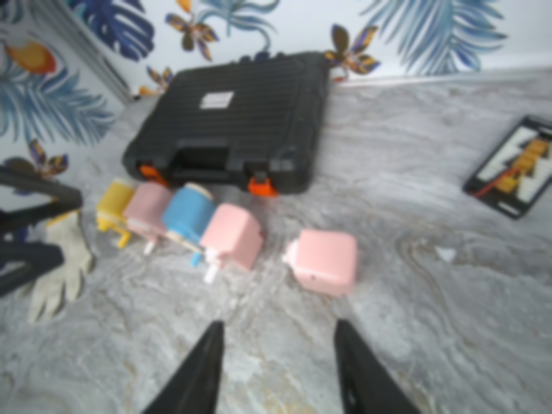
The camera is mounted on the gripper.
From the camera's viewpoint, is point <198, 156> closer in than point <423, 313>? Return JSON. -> {"result": false}
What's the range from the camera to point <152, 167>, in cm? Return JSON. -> {"result_cm": 43.1}
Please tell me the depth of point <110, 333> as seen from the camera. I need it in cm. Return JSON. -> {"result_cm": 36.5}
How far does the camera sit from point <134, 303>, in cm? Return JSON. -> {"result_cm": 37.8}
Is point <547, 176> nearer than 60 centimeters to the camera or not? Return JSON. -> {"result": true}
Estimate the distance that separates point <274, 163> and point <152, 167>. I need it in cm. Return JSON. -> {"result_cm": 24.5}
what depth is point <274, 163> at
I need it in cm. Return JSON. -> {"result_cm": 33.5}
